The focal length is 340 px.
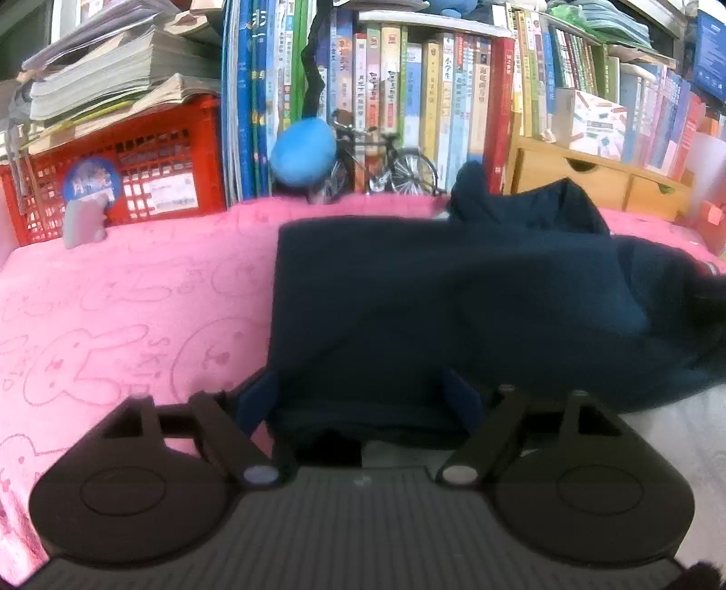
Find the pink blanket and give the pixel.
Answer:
(113, 317)

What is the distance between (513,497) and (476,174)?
1.008 ft

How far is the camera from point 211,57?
28.4cm

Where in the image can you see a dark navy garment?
(453, 309)

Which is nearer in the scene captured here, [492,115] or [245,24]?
[245,24]

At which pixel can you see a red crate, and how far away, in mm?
(135,167), 307 mm

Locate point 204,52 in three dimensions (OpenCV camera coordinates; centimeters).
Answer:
(-17.6, -27.1, 27.7)

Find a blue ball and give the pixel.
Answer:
(302, 151)

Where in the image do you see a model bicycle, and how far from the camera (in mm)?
(386, 167), 387 mm

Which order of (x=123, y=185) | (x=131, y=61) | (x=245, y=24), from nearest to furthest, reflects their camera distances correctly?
(x=131, y=61), (x=245, y=24), (x=123, y=185)

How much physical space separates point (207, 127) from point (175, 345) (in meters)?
0.245

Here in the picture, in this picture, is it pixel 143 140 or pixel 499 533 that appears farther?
pixel 143 140

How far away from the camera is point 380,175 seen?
1.268ft

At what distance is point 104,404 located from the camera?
13.7 cm

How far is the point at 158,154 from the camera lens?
1.001 ft

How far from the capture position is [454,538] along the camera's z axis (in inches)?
1.71

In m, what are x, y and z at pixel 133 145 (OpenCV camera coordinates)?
(-0.260, -0.169, 0.292)

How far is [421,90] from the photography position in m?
0.372

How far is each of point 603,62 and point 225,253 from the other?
63.5 centimetres

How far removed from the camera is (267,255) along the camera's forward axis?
0.910ft

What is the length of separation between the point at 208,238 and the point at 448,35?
0.373 meters

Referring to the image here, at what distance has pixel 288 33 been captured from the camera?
11.02 inches
